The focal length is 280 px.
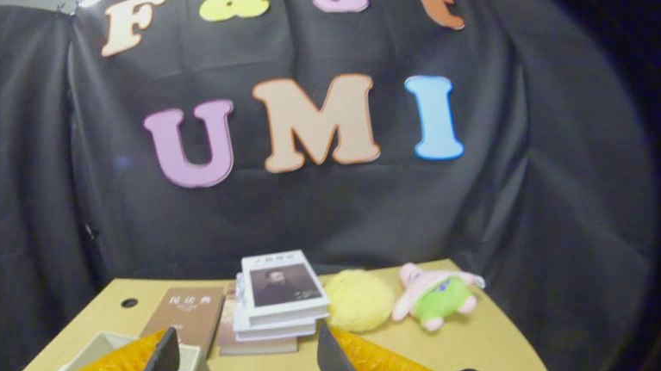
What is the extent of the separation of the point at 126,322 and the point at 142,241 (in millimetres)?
422

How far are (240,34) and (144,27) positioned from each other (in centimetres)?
39.1

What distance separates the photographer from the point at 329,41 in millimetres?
840

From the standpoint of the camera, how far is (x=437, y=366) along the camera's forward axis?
435mm

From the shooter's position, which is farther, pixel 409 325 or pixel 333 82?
pixel 333 82

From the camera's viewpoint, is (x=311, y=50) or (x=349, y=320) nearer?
(x=349, y=320)

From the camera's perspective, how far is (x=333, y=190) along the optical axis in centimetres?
91.0

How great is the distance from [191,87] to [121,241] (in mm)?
720

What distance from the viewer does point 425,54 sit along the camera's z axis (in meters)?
0.883

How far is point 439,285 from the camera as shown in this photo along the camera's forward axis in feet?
1.921

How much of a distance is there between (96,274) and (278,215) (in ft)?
2.637

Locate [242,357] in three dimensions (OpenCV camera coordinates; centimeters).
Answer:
(-15.8, 40.2, 45.4)

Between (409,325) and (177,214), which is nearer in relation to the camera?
(409,325)

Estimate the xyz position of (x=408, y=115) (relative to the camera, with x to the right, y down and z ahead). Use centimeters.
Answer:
(27.0, -26.8, 90.4)

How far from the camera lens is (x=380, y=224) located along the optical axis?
94.1 centimetres

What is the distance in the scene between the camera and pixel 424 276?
2.133 feet

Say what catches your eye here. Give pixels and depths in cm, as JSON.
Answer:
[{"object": "brown book", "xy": [188, 315], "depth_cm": 53.1}, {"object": "yellow fluffy ball", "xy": [360, 299], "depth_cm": 55.9}, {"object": "small pink plush toy", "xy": [435, 295], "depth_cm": 56.6}]

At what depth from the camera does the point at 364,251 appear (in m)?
0.941
